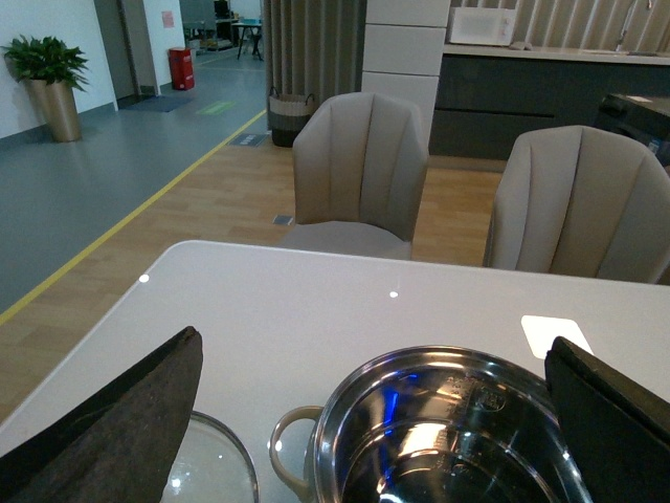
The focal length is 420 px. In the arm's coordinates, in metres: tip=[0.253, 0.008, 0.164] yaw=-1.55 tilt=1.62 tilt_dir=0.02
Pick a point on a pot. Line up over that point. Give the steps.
Pot: pixel (429, 423)
Spot straight below the gripper: below the image
Offset right in the image ≈ 0.092 m
Offset up in the image ≈ 0.203 m
Image right, in the arm's axes = (cos(yaw), sin(yaw)) = (cos(-1.55), sin(-1.55)) = (0.021, -1.000)
Image up, in the arm's axes = (-sin(yaw), cos(yaw)) = (1.000, 0.021)
Move = offset right * image right + offset up * image up = 0.092 * (0.021, -1.000) + 0.203 * (1.000, 0.021) = (0.205, -0.088) m
Target = tip + move = (0.253, 0.008) + (0.205, -0.088) = (0.458, -0.080) m
Distance to move = sqrt(0.205^2 + (-0.088)^2) = 0.223 m
Lined up before the move (within 0.02 m)? 0.223 >= 0.02, so no
